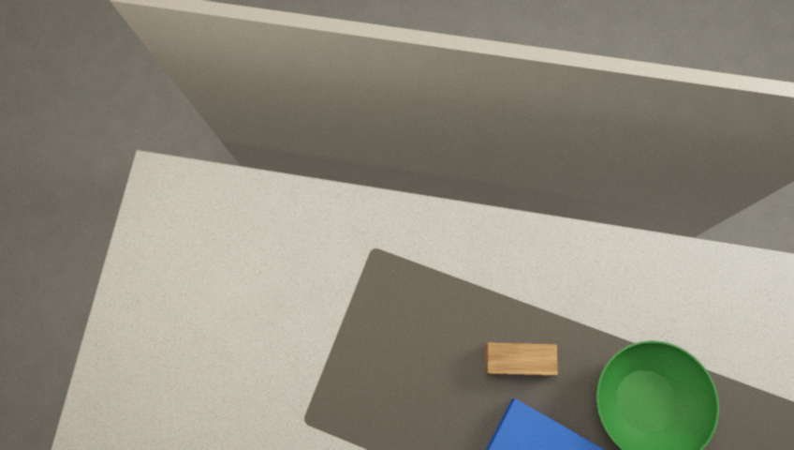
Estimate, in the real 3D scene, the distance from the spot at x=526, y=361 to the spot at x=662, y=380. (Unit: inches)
8 in

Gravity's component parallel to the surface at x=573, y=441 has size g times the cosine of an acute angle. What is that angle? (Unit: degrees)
90 degrees

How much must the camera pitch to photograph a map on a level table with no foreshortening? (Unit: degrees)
14 degrees

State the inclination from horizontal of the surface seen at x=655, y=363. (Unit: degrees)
41 degrees

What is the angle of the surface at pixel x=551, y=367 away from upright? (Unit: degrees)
90 degrees

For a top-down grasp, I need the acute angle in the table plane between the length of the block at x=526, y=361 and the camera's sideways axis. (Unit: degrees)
2 degrees

